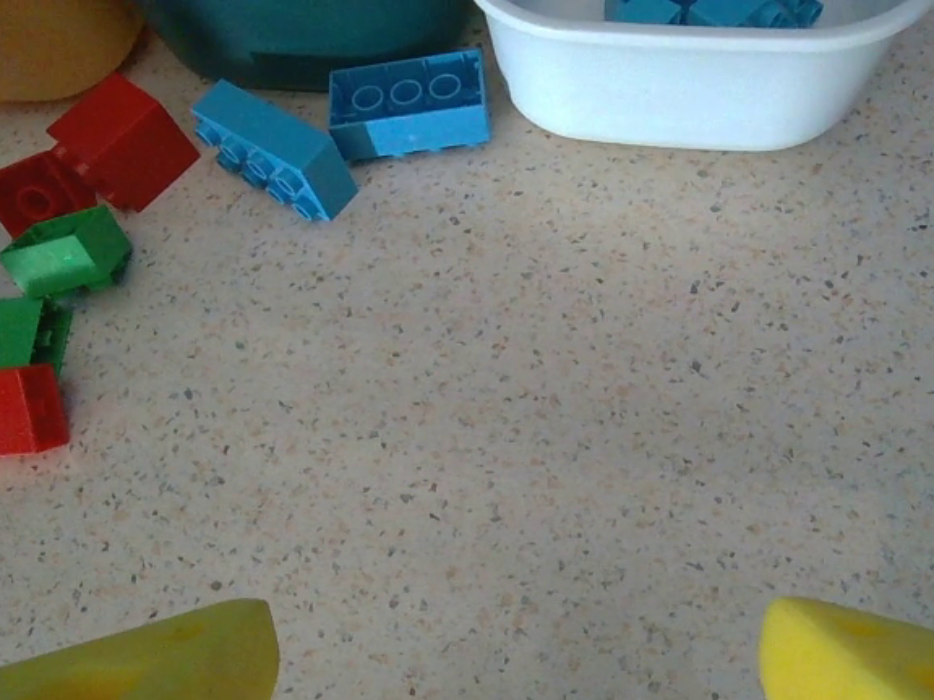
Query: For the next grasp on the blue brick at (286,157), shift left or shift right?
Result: left
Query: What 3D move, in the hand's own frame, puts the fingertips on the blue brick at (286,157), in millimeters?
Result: 85 left, 47 up and 185 forward
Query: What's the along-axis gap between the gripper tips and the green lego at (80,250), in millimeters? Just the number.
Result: 164
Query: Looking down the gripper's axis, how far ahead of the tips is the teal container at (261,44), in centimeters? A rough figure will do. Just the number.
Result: 23
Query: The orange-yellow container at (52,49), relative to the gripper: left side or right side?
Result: left
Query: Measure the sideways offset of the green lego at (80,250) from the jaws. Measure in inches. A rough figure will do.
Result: 6 left
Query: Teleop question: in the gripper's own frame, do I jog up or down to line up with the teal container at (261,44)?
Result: up
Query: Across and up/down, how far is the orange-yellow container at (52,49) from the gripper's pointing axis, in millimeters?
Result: 201 left and 86 up
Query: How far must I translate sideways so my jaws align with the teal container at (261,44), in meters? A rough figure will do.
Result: 0.10 left
